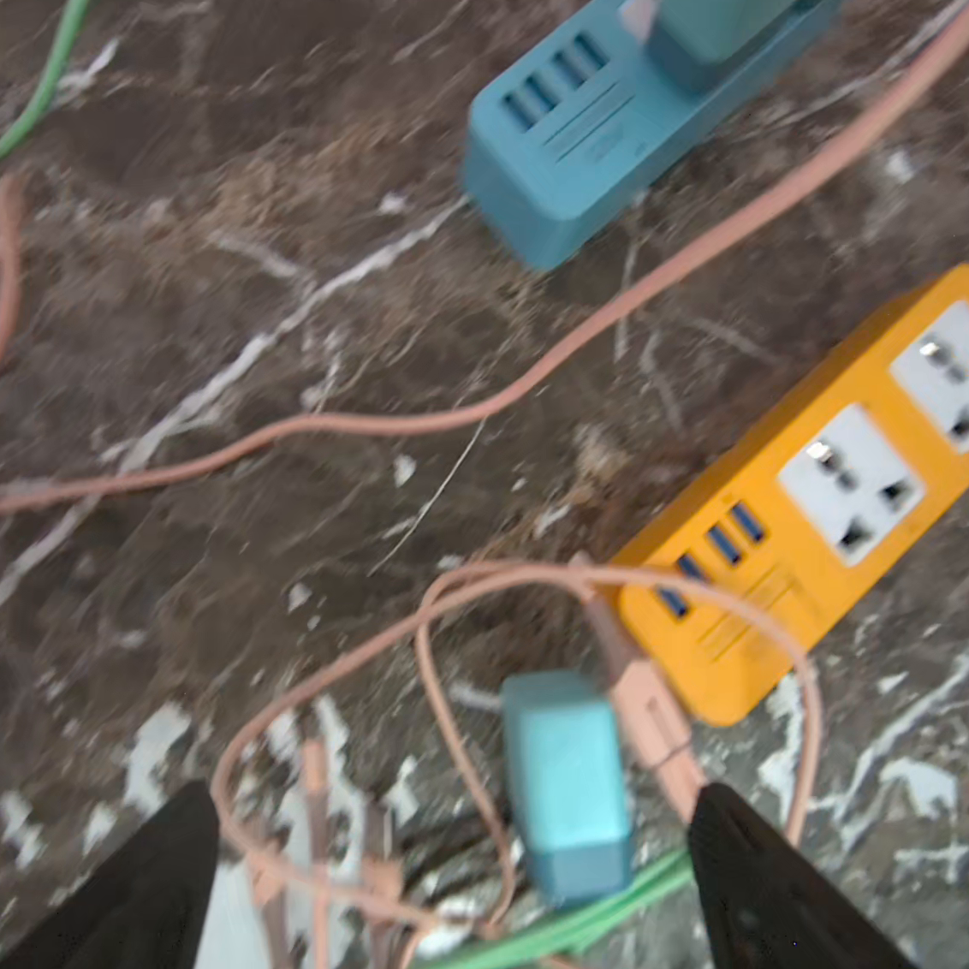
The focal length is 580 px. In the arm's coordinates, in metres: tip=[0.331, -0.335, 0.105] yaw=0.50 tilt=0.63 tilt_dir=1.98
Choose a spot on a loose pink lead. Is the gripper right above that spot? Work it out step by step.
Loose pink lead: pixel (422, 652)
Spot straight below the gripper: (435, 699)
Error right in the picture ~ -0.005 m
Error up in the picture ~ 0.014 m
Picture right, in the arm's axes = (cos(yaw), sin(yaw)) = (cos(0.50), sin(0.50)) = (0.878, 0.479)
Picture up, in the arm's axes = (-sin(yaw), cos(yaw)) = (-0.479, 0.878)
Move = error right * picture right + error up * picture up = -0.005 * (0.878, 0.479) + 0.014 * (-0.479, 0.878) = (-0.011, 0.010) m
New position = tip + move = (0.331, -0.335) + (-0.011, 0.010) = (0.320, -0.325) m
Length of the move = sqrt((-0.011)**2 + 0.010**2) = 0.015 m
Lined up (within 0.02 m)? 0.015 < 0.02, so yes
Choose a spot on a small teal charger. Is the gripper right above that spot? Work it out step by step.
Small teal charger: pixel (567, 785)
Spot straight below the gripper: (435, 699)
Error right in the picture ~ 0.033 m
Error up in the picture ~ -0.013 m
Picture right, in the arm's axes = (cos(yaw), sin(yaw)) = (cos(0.50), sin(0.50)) = (0.878, 0.479)
Picture up, in the arm's axes = (-sin(yaw), cos(yaw)) = (-0.479, 0.878)
Move = error right * picture right + error up * picture up = 0.033 * (0.878, 0.479) + (-0.013) * (-0.479, 0.878) = (0.035, 0.004) m
New position = tip + move = (0.331, -0.335) + (0.035, 0.004) = (0.366, -0.331) m
Length of the move = sqrt(0.035**2 + 0.004**2) = 0.035 m
Lined up (within 0.02 m)? 0.035 >= 0.02, so no
